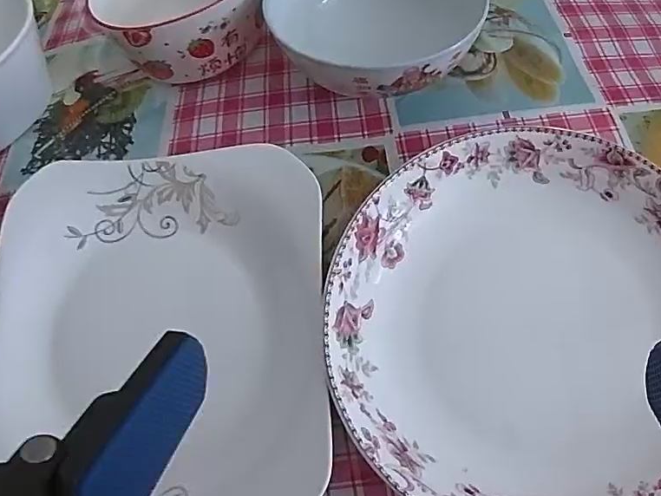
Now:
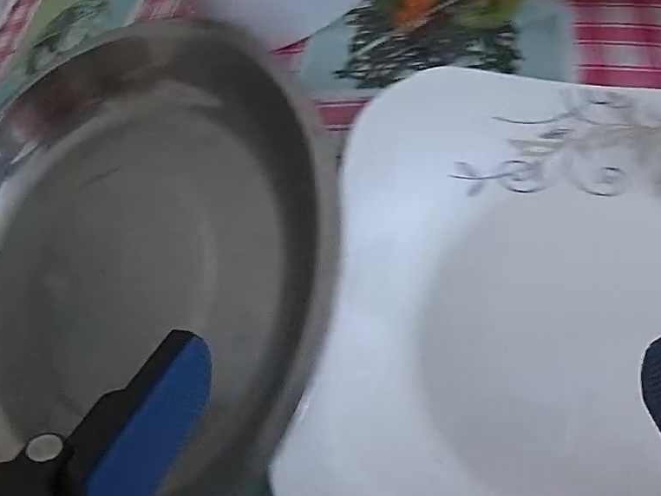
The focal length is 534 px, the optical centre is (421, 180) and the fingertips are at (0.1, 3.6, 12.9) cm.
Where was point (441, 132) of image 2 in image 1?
[56, 207]
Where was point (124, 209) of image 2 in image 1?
out of view
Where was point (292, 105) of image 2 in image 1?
out of view
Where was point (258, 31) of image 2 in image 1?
out of view
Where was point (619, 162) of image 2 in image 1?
[172, 211]
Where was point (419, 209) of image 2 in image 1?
[46, 262]
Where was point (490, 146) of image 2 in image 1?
[88, 212]
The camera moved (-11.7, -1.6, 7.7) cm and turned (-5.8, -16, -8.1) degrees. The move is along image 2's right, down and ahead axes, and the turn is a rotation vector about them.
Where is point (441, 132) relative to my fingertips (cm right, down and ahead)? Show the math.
In image 1: (56, 207)
Lens distortion: too large to triangulate
Depth ≈ 18.0 cm
Right of the camera = (x - centre x) · depth / focal length = (441 - 421) · 18.0 / 534 = 0.7 cm
Down from the camera = (y - centre y) · depth / focal length = (132 - 180) · 18.0 / 534 = -1.6 cm
From the fingertips = (right, down, depth) - fingertips = (0.7, -1.6, 18.0) - (0.1, 3.6, 12.9) = (0.6, -5.2, 5.1) cm
Between the fingers? no
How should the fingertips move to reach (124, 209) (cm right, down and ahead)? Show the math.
In image 1: out of view, so can't triangulate
Depth ≈ 20.9 cm
Right of the camera ≈ -13.1 cm
Down from the camera ≈ 1.3 cm
From the fingertips = (right, down, depth) - fingertips = (-13.1, 1.3, 20.9) - (0.1, 3.6, 12.9) = (-13.2, -2.3, 8.0) cm
Between the fingers? no
